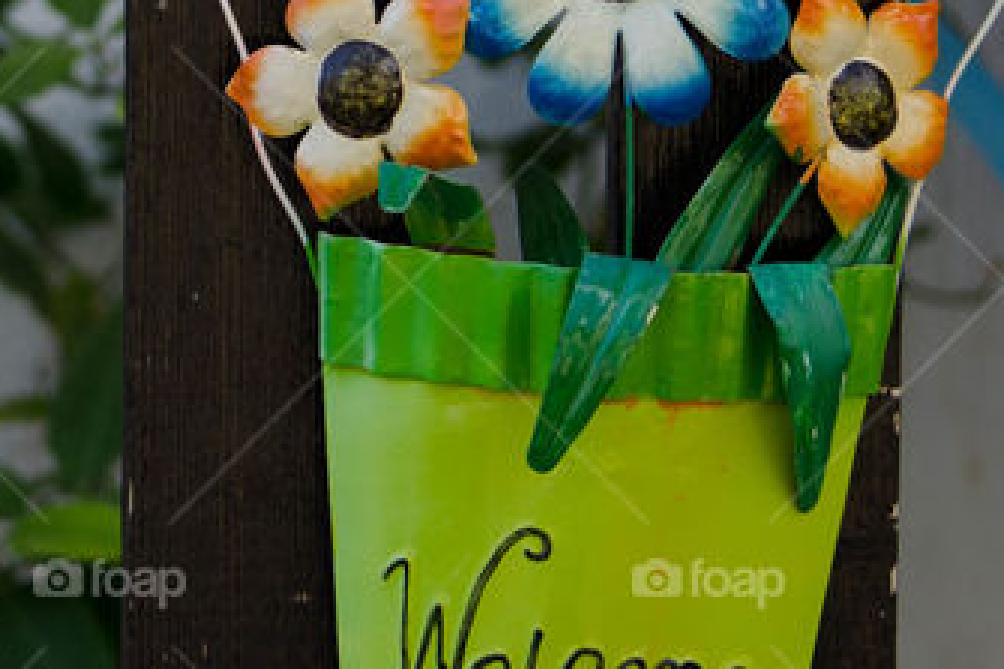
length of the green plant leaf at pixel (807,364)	6.7cm
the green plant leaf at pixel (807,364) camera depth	88.5cm
